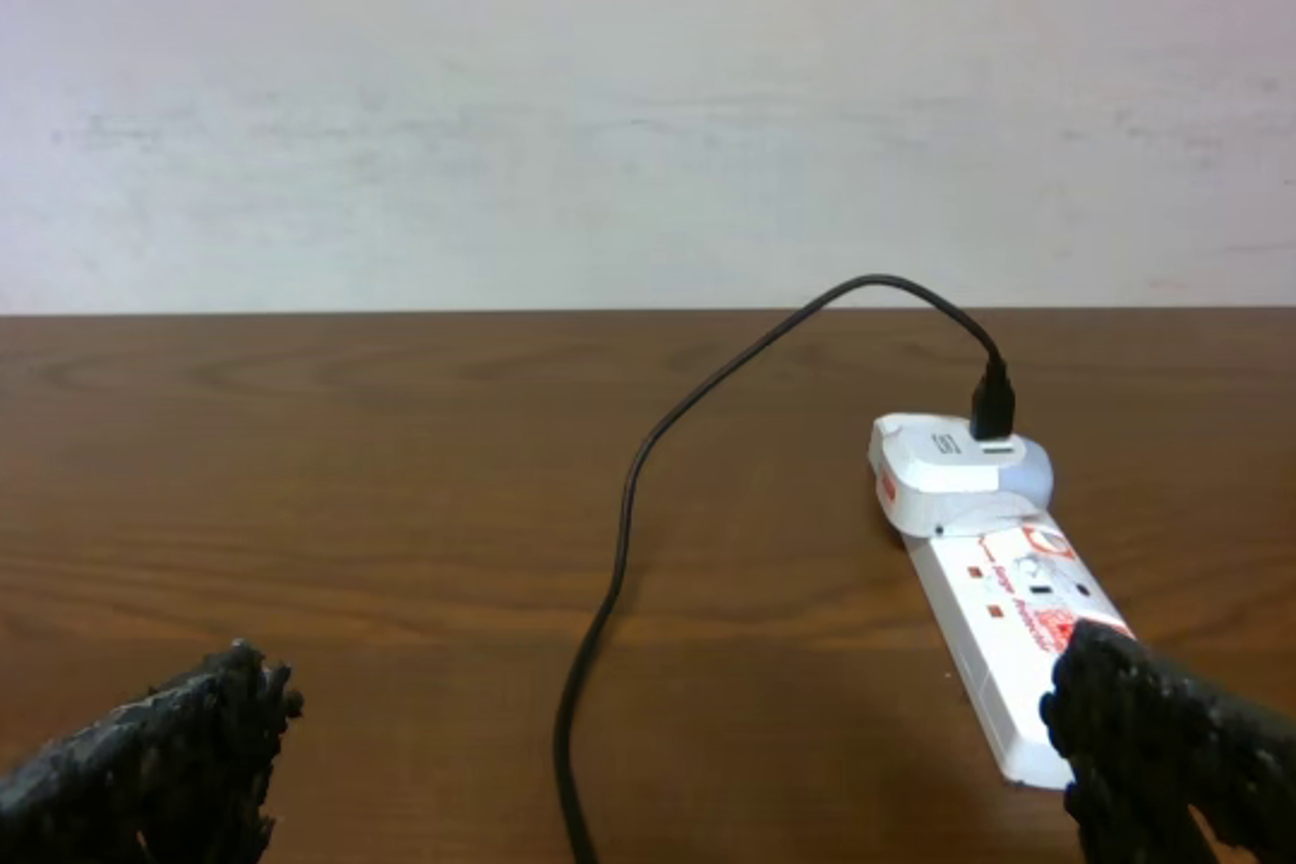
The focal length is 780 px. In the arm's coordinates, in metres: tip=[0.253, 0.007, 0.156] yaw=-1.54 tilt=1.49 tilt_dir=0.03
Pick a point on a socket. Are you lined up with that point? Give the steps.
Socket: at (1011, 637)
Going straight down, the gripper lands: below the picture
Error right in the picture ≈ 0.132 m
Error up in the picture ≈ 0.147 m
Picture right, in the arm's axes = (cos(yaw), sin(yaw)) = (cos(-1.54), sin(-1.54)) = (0.031, -1.000)
Picture up, in the arm's axes = (-sin(yaw), cos(yaw)) = (1.000, 0.031)
Move = error right × picture right + error up × picture up = 0.132 × (0.031, -1.000) + 0.147 × (1.000, 0.031) = (0.151, -0.127) m
Target = tip + move = (0.253, 0.007) + (0.151, -0.127) = (0.404, -0.120) m
Length of the move = √(0.151² + (-0.127)²) = 0.197 m
Lined up (within 0.02 m)? 0.197 ≥ 0.02, so no
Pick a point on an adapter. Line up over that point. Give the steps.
Adapter: at (954, 469)
Going straight down, the gripper lands: below the picture
Error right in the picture ≈ 0.127 m
Error up in the picture ≈ 0.212 m
Picture right, in the arm's axes = (cos(yaw), sin(yaw)) = (cos(-1.54), sin(-1.54)) = (0.031, -1.000)
Picture up, in the arm's axes = (-sin(yaw), cos(yaw)) = (1.000, 0.031)
Move = error right × picture right + error up × picture up = 0.127 × (0.031, -1.000) + 0.212 × (1.000, 0.031) = (0.216, -0.120) m
Target = tip + move = (0.253, 0.007) + (0.216, -0.120) = (0.469, -0.113) m
Length of the move = √(0.216² + (-0.120)²) = 0.247 m
Lined up to begin with (within 0.02 m)? 0.247 ≥ 0.02, so no
